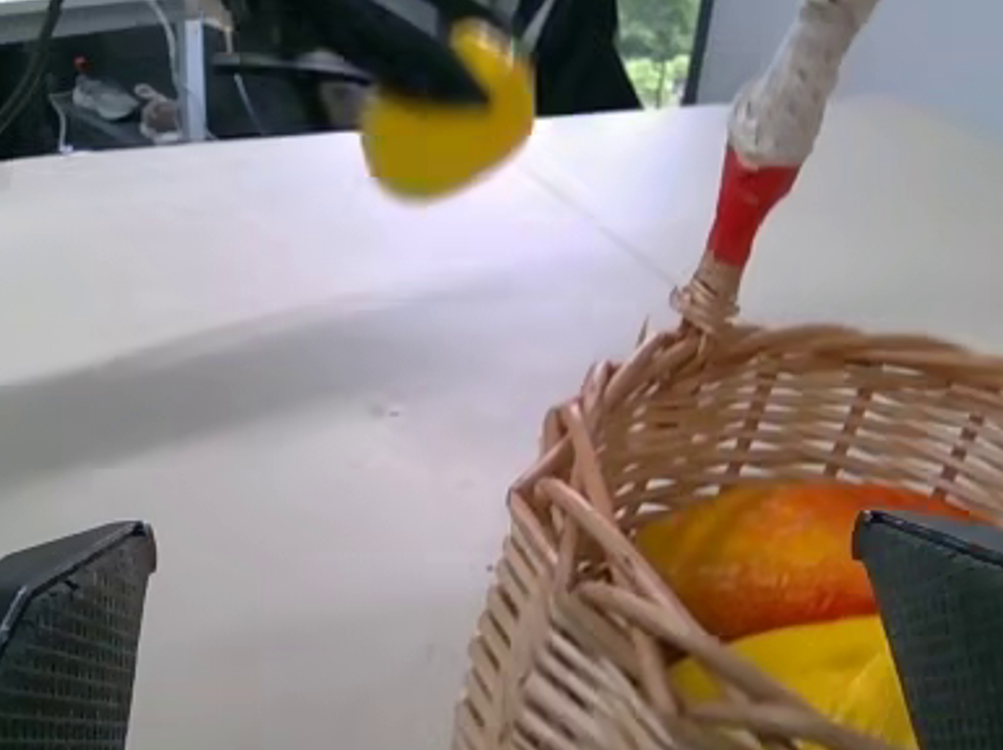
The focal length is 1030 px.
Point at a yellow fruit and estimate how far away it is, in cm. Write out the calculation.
Position in the image: (488, 134)
Edge pixels: (378, 181), (519, 58)
Size in the image = √((519 − 378)² + (181 − 58)²) = 187 px
Real size ≈ 6.3 cm
Depth = focal length × real size / size in the image = 1030 × 6.3 / 187 = 34.7 cm
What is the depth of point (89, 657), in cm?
8.3
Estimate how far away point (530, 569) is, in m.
0.22
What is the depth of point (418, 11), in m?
0.33
